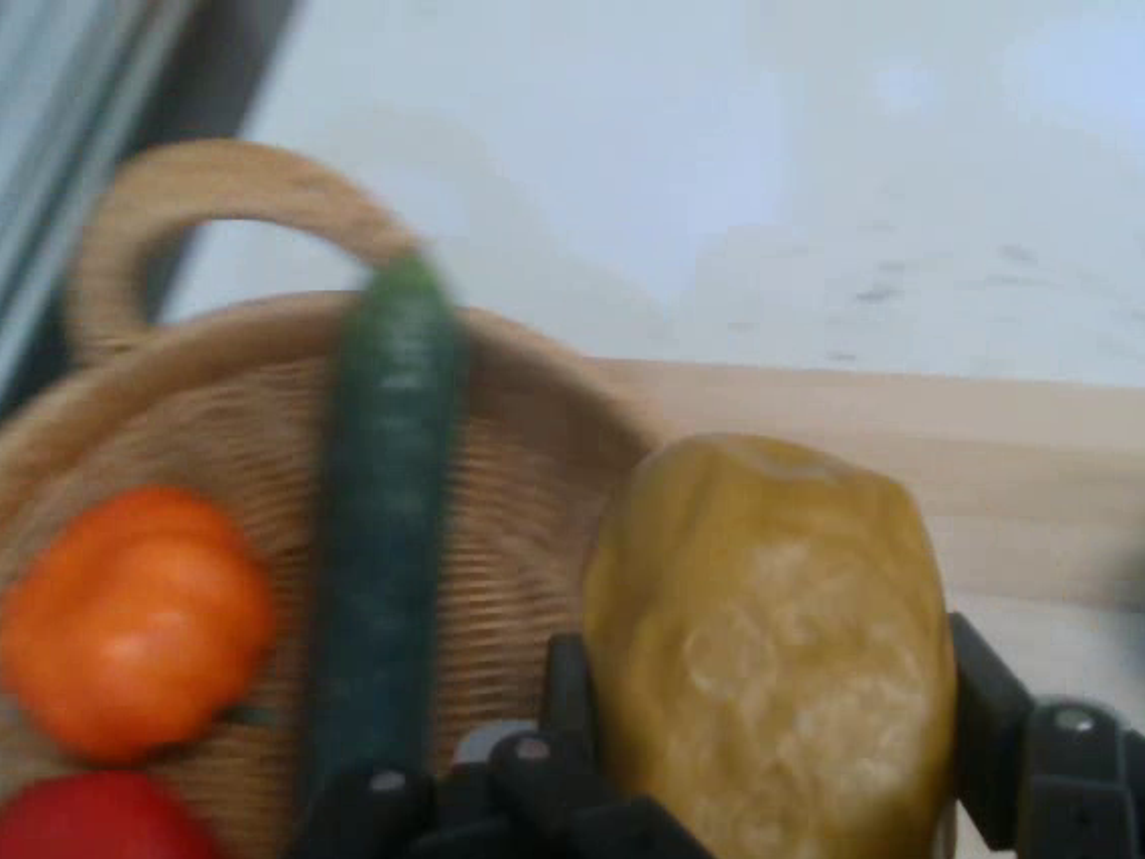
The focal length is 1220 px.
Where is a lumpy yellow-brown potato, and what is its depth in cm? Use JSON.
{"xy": [771, 646], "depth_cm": 15.3}
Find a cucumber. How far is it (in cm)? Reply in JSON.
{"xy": [382, 547], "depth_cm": 31.0}
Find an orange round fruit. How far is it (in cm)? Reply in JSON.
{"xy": [136, 616], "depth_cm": 33.3}
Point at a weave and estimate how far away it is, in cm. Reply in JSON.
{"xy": [11, 505], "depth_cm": 36.9}
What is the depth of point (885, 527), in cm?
16.7
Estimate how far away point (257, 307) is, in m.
0.353
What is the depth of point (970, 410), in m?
0.374
